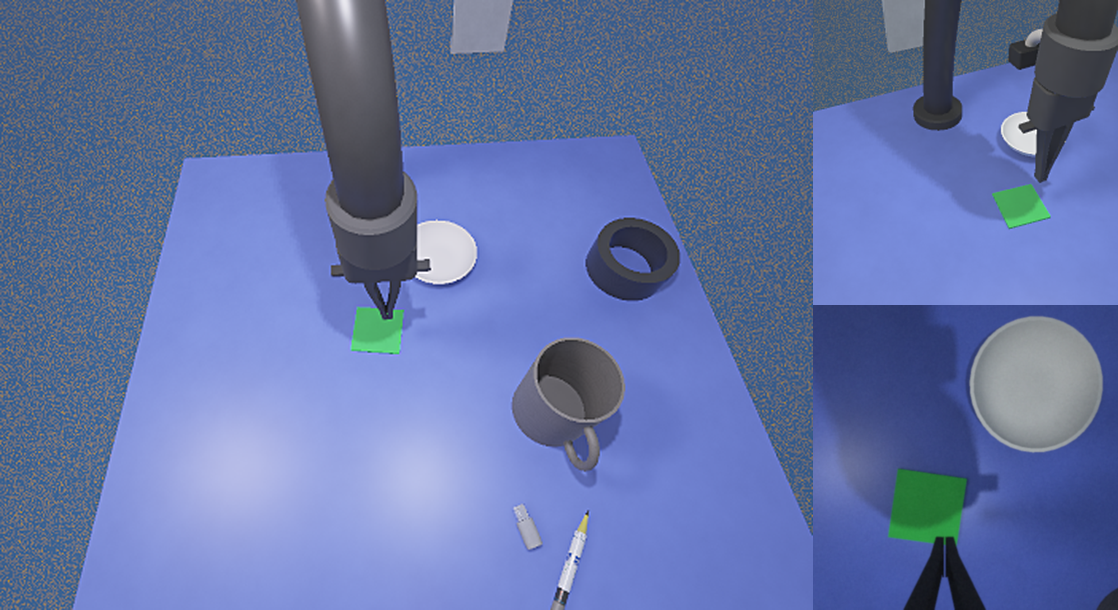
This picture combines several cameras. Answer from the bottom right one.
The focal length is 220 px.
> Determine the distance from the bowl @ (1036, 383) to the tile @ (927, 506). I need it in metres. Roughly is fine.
About 0.15 metres apart.
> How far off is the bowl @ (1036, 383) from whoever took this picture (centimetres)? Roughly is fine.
About 20 centimetres from the camera.
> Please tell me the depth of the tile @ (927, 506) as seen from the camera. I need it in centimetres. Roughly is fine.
Roughly 20 centimetres.
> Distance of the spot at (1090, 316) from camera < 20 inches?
yes
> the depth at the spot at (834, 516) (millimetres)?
Roughly 193 millimetres.
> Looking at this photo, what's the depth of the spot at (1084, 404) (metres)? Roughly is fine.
0.19 metres from the camera.
